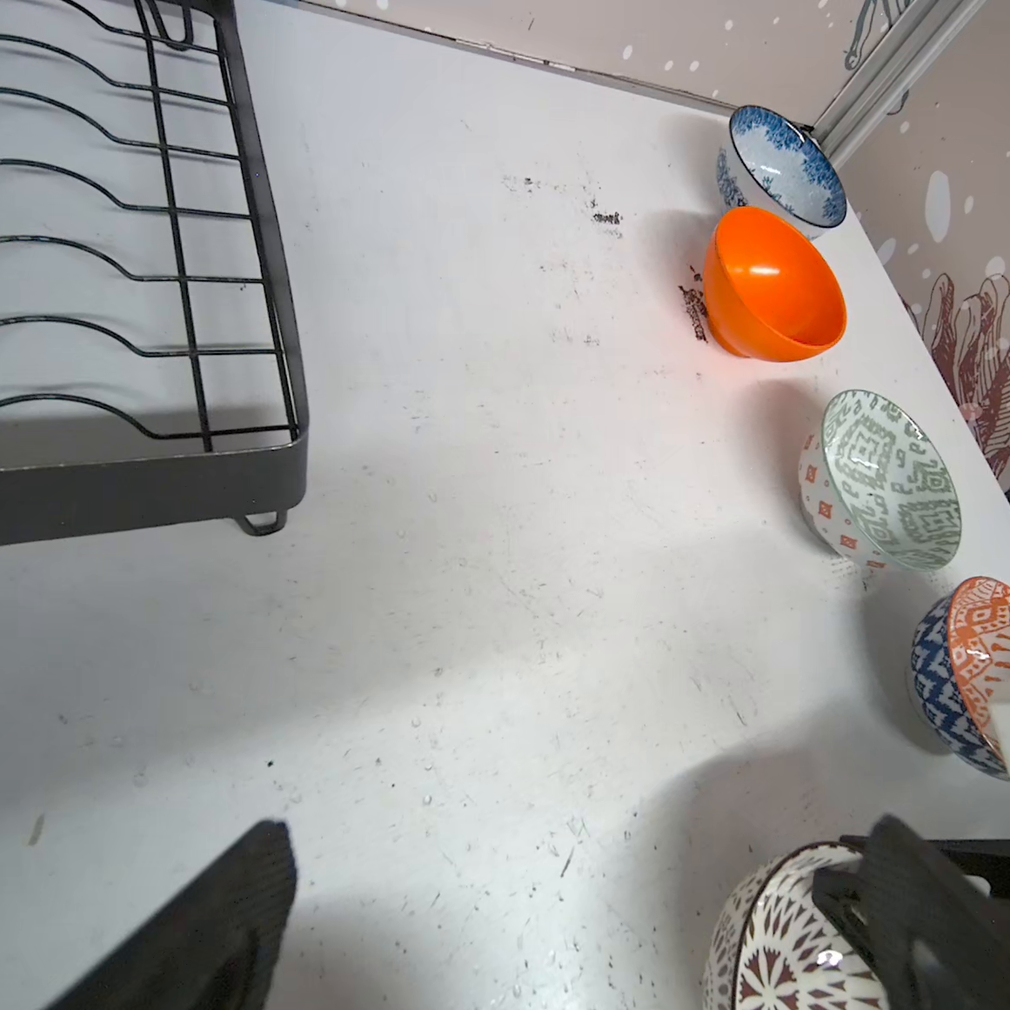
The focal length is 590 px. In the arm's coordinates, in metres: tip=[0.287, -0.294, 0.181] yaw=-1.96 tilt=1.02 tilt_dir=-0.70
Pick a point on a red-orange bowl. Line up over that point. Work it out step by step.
Red-orange bowl: at (987, 658)
Where the gripper would land: (385, 838)
Offset right in the picture ~ 0.366 m
Offset up in the picture ~ 0.095 m
Picture right, in the arm's axes = (cos(yaw), sin(yaw)) = (cos(-1.96), sin(-1.96)) = (-0.379, -0.925)
Picture up, in the arm's axes = (-sin(yaw), cos(yaw)) = (0.925, -0.379)
Move = offset right * picture right + offset up * picture up = 0.366 * (-0.379, -0.925) + 0.095 * (0.925, -0.379) = (-0.051, -0.375) m
Target = tip + move = (0.287, -0.294) + (-0.051, -0.375) = (0.236, -0.669) m
Length of the move = sqrt((-0.051)**2 + (-0.375)**2) = 0.378 m
Lined up before the move (within 0.02 m)? 0.378 >= 0.02, so no
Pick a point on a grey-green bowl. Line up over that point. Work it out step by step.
Grey-green bowl: at (883, 480)
Where the gripper would land: (385, 838)
Offset right in the picture ~ 0.314 m
Offset up in the picture ~ 0.211 m
Picture right, in the arm's axes = (cos(yaw), sin(yaw)) = (cos(-1.96), sin(-1.96)) = (-0.379, -0.925)
Picture up, in the arm's axes = (-sin(yaw), cos(yaw)) = (0.925, -0.379)
Move = offset right * picture right + offset up * picture up = 0.314 * (-0.379, -0.925) + 0.211 * (0.925, -0.379) = (0.076, -0.370) m
Target = tip + move = (0.287, -0.294) + (0.076, -0.370) = (0.363, -0.664) m
Length of the move = sqrt(0.076**2 + (-0.370)**2) = 0.378 m
Lined up before the move (within 0.02 m)? 0.378 >= 0.02, so no
